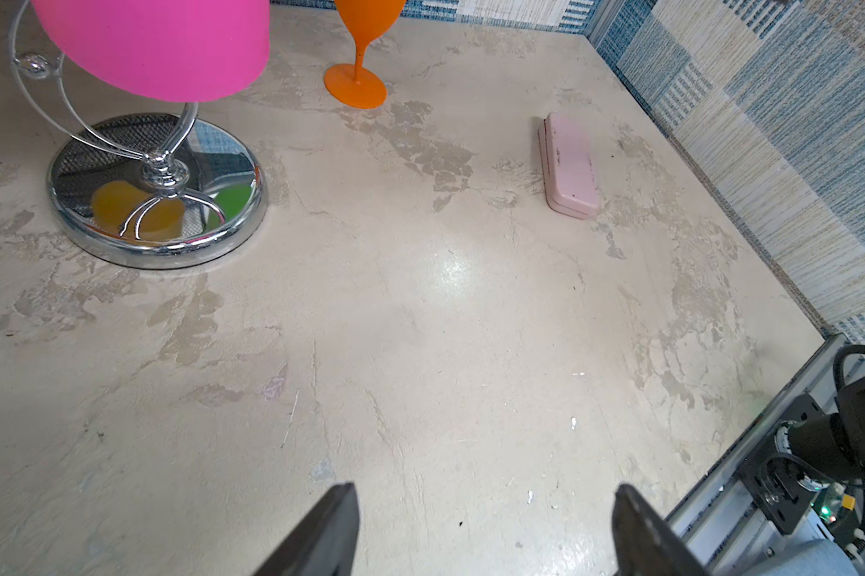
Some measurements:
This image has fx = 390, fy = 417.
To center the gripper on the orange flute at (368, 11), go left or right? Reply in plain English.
I'm going with left.
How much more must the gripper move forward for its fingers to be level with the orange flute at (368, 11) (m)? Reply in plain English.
I'd say 0.393 meters.
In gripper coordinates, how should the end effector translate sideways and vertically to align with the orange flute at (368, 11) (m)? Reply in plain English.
It's 0.114 meters to the left and 0.138 meters up.
